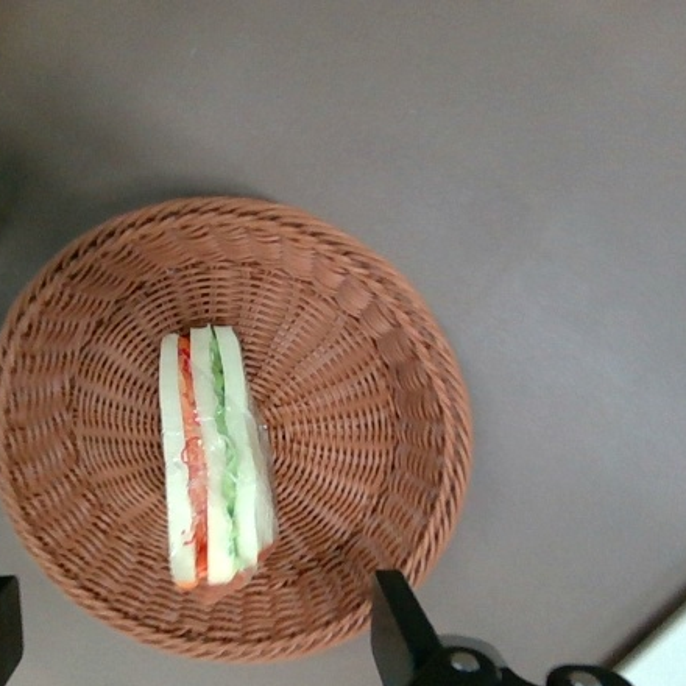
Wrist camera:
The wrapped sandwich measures 0.057 m across.
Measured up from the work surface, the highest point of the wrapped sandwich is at 0.130 m.
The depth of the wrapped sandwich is 0.302 m.
